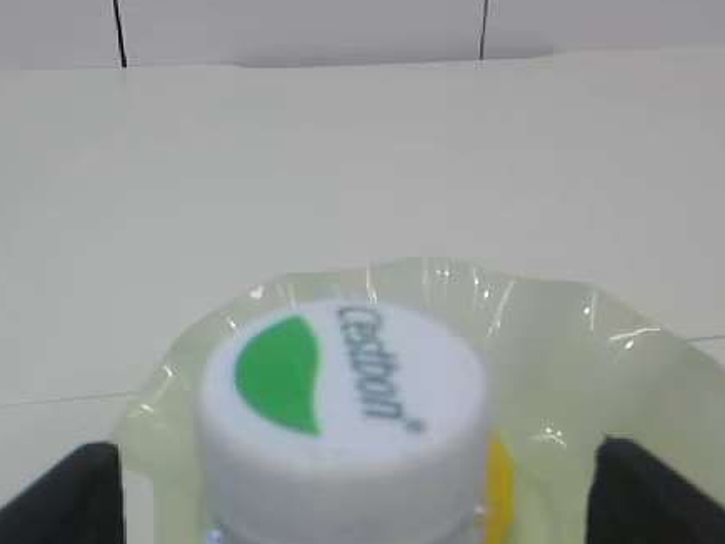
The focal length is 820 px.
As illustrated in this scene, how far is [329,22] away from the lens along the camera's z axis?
0.908m

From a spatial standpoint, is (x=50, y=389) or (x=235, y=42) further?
(x=235, y=42)

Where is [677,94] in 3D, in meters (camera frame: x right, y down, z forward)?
(0.306, -0.172, 0.813)

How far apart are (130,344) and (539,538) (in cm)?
22.5

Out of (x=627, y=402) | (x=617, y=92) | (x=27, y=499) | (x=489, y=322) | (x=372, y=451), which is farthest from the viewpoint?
(x=617, y=92)

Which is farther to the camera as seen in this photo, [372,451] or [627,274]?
[627,274]

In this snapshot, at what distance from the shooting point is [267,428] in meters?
0.078

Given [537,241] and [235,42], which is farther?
[235,42]

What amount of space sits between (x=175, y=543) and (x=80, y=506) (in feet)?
0.496

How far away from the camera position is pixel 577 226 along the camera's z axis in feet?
1.793

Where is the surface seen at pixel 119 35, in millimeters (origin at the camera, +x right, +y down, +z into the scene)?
(-259, -251, 873)

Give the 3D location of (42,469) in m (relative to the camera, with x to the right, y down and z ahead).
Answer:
(-0.131, 0.081, 0.334)

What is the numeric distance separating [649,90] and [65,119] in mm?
555

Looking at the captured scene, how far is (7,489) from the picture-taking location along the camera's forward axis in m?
0.323

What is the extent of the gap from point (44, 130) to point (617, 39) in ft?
2.146

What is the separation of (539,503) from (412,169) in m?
0.363

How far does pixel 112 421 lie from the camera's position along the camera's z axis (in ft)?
1.185

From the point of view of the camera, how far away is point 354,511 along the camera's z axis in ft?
0.250

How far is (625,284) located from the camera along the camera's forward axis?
0.477 meters

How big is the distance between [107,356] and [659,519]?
34.9cm

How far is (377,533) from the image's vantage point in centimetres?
7.8

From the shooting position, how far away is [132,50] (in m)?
0.883

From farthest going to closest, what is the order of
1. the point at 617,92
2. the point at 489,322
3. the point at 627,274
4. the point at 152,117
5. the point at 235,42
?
the point at 235,42 → the point at 617,92 → the point at 152,117 → the point at 627,274 → the point at 489,322
